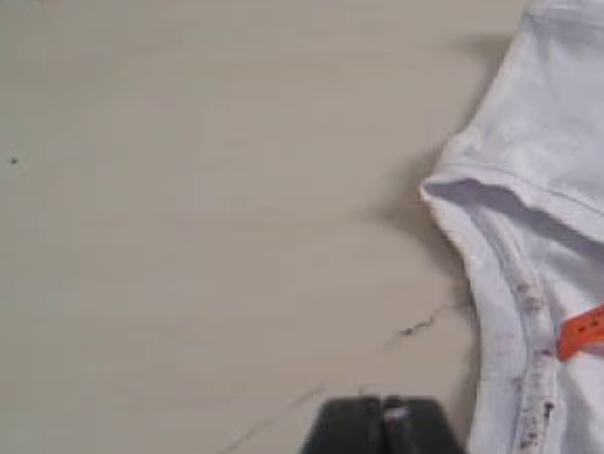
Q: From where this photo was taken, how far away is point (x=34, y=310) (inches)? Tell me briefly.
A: The camera is separated from point (x=34, y=310) by 16.7 in.
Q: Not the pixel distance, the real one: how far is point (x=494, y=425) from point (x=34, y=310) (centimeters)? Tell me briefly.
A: The straight-line distance between point (x=494, y=425) and point (x=34, y=310) is 19.4 cm.
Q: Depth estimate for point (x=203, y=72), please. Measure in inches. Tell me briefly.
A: The camera is separated from point (x=203, y=72) by 22.4 in.
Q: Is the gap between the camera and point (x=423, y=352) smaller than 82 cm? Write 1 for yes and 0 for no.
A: 1
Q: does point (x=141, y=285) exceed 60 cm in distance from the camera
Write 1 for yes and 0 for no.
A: 0
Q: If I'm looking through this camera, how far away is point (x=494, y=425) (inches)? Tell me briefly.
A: From the lens, point (x=494, y=425) is about 13.3 in away.
